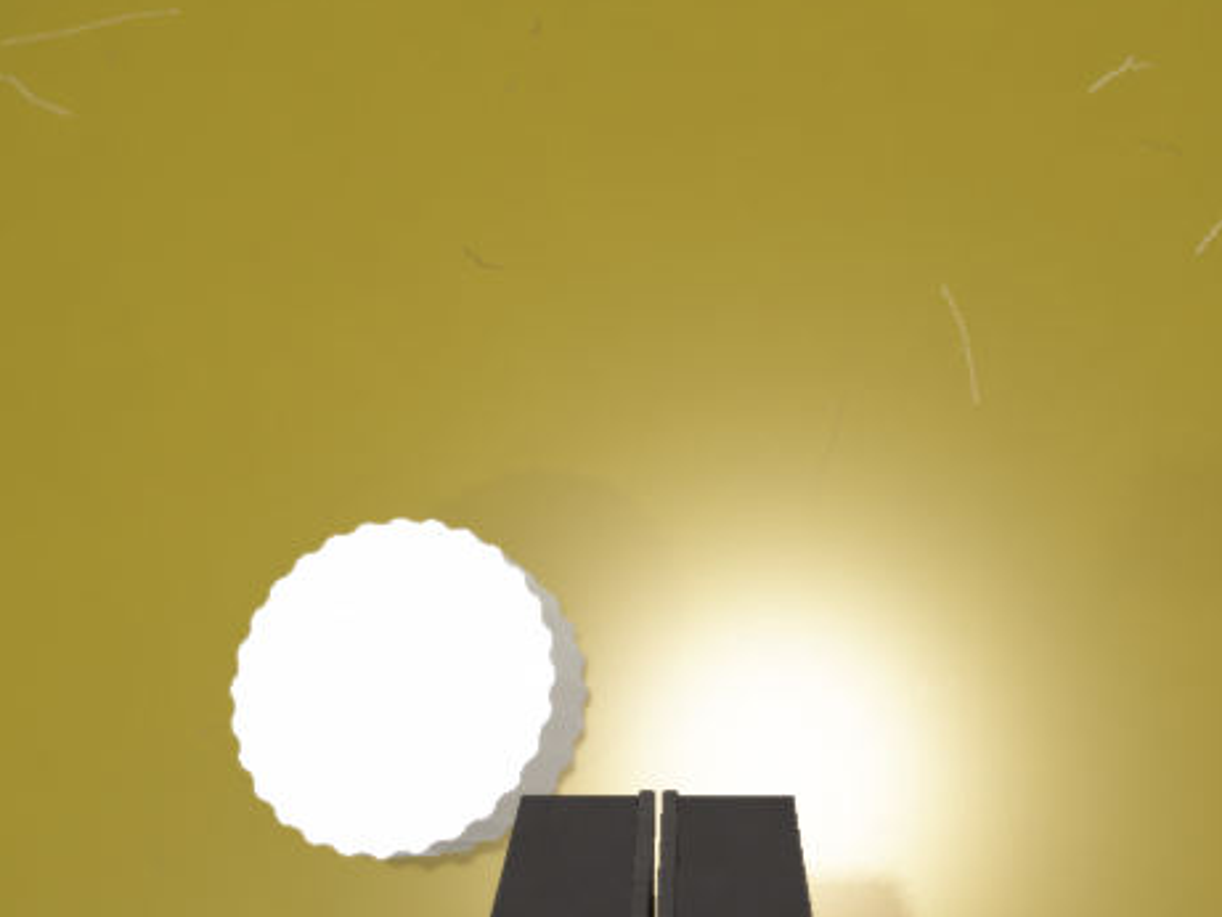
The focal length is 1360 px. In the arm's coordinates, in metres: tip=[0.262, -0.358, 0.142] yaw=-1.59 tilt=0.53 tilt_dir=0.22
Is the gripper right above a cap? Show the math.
Cap: at (406, 693)
Where the gripper would land: (746, 855)
Offset right in the image ≈ -0.058 m
Offset up in the image ≈ 0.028 m
Image right, in the arm's axes = (cos(yaw), sin(yaw)) = (cos(-1.59), sin(-1.59)) = (-0.019, -1.000)
Image up, in the arm's axes = (-sin(yaw), cos(yaw)) = (1.000, -0.019)
Move = offset right · image right + offset up · image up = -0.058 · (-0.019, -1.000) + 0.028 · (1.000, -0.019) = (0.029, 0.057) m
Target = tip + move = (0.262, -0.358) + (0.029, 0.057) = (0.291, -0.301) m
Distance to move = √(0.029² + 0.057²) = 0.064 m
Lined up (within 0.02 m)? 0.064 ≥ 0.02, so no
